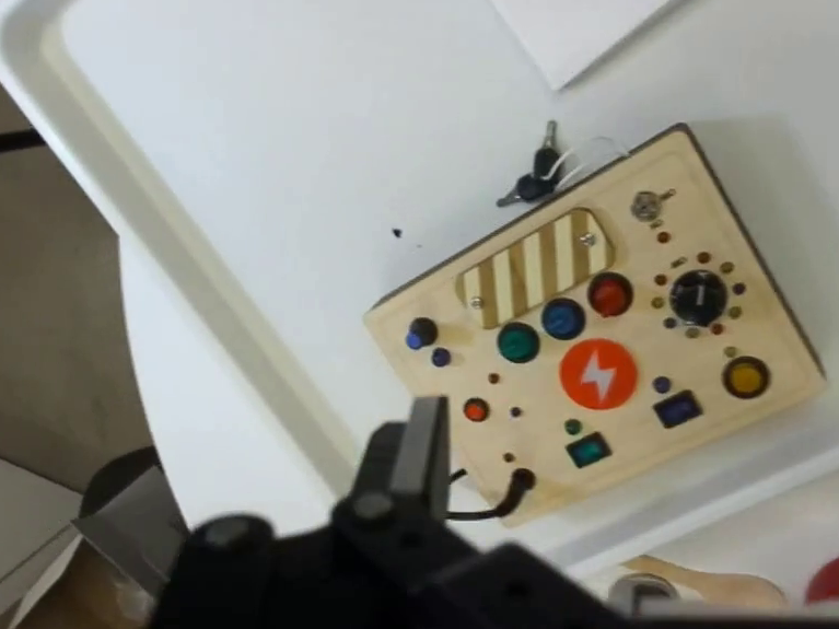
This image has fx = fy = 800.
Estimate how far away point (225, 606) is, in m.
0.095
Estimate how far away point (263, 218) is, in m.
0.463
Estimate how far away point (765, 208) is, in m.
0.402
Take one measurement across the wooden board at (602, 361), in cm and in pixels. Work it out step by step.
True span ≈ 15.0 cm
Edge pixels: (522, 218), (660, 464)
Span in pixels = sqrt((660 - 522)^2 + (464 - 218)^2) = 282 px
